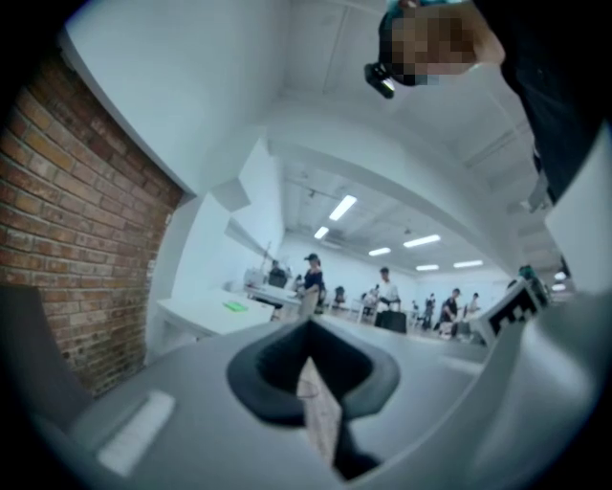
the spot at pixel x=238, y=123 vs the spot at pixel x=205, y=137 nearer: the spot at pixel x=205, y=137
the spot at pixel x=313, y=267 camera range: 8.1 ft
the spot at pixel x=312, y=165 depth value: 4.1 ft
